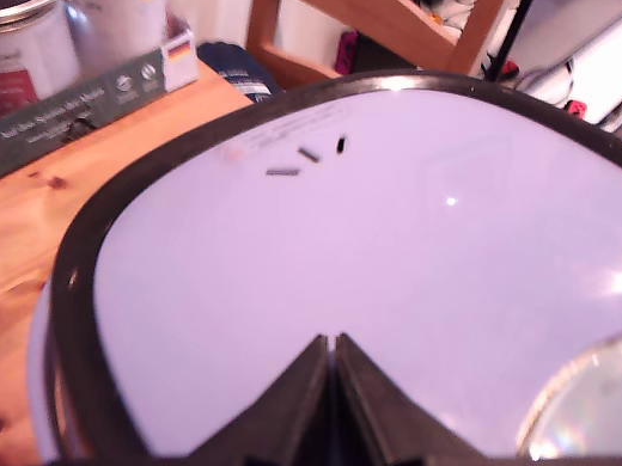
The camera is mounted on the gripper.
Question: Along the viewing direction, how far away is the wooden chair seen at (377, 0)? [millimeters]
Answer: about 669 mm

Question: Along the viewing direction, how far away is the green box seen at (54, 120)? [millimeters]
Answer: about 466 mm

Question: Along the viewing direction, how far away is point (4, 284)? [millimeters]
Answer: about 389 mm

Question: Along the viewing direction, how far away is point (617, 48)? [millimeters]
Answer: about 1421 mm

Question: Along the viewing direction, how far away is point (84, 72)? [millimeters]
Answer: about 489 mm

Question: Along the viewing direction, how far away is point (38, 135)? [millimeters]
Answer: about 463 mm

